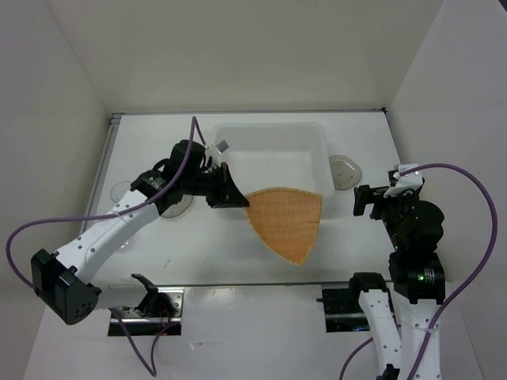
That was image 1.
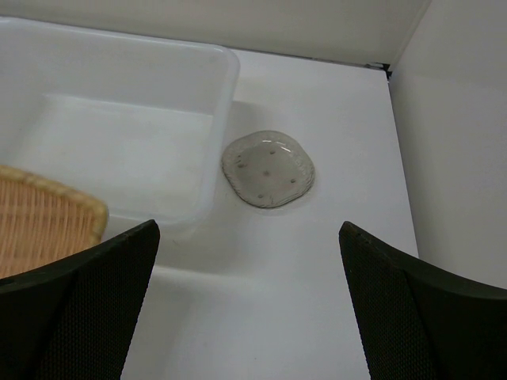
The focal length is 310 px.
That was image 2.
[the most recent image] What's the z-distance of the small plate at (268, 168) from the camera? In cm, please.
52.3 cm
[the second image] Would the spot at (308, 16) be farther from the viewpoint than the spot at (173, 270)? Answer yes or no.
Yes
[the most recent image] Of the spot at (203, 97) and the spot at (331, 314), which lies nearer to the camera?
The spot at (331, 314)
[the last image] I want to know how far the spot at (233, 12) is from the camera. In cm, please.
62.6 cm
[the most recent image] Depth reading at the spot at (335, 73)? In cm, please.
66.0 cm
